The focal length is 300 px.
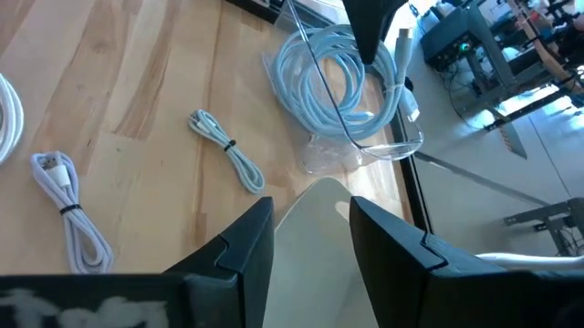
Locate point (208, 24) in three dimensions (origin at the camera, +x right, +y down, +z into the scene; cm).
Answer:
(-11.8, -19.6, 41.9)

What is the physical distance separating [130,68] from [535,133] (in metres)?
5.24

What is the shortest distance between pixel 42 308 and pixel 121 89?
326 millimetres

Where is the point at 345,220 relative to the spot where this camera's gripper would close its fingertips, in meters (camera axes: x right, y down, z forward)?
(0.049, 0.047, 0.222)

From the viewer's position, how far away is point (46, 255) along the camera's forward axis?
8.64 inches

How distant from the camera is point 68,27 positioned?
0.30m

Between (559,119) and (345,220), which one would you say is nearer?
(345,220)

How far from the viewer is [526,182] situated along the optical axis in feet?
10.70

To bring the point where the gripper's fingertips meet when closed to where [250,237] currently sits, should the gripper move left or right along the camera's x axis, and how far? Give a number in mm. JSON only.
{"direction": "left", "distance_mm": 21}

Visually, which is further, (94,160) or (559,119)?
(559,119)

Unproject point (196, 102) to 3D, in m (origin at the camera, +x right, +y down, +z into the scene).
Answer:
(-0.113, -0.071, 0.352)

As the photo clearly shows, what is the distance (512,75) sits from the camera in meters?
2.76

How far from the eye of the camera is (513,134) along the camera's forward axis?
367.6 centimetres

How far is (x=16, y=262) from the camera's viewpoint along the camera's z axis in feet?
0.69

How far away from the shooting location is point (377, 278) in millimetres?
83

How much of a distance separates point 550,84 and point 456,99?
78.4 cm

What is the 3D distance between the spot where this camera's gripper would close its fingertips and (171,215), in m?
0.21

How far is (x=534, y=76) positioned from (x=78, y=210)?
3503 mm

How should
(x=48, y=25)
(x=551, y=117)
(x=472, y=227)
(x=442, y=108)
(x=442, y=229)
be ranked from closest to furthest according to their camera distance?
(x=48, y=25), (x=442, y=229), (x=472, y=227), (x=442, y=108), (x=551, y=117)

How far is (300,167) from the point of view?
15.68 inches

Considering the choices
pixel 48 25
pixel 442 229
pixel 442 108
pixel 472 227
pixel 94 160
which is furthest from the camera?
pixel 442 108

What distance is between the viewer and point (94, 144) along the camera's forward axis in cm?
27.0

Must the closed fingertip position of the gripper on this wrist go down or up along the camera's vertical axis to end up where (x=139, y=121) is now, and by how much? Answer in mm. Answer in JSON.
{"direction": "up", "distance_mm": 60}

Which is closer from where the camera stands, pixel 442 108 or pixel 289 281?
pixel 289 281

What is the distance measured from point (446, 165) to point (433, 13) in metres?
2.38

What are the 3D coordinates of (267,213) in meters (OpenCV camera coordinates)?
(-0.007, 0.015, 0.089)

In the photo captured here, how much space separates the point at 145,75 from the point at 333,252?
0.981 ft
